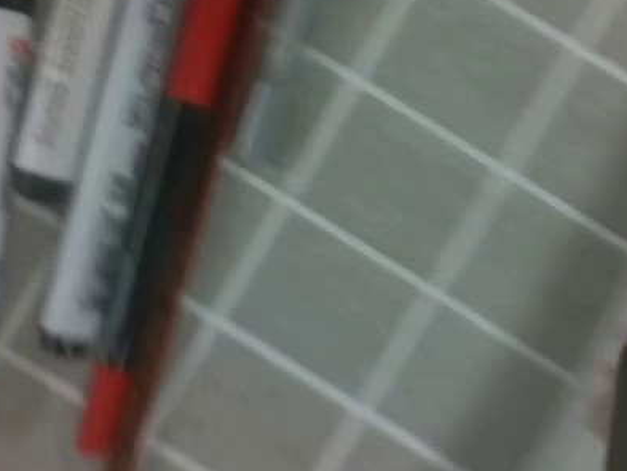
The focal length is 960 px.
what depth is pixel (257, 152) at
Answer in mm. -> 266 mm.
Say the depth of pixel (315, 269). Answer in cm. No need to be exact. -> 27 cm.
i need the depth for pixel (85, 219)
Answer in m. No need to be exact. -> 0.26 m.
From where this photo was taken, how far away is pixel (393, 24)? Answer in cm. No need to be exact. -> 26 cm.
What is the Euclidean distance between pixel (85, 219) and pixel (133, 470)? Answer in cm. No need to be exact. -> 7 cm.
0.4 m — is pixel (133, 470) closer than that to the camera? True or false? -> True.
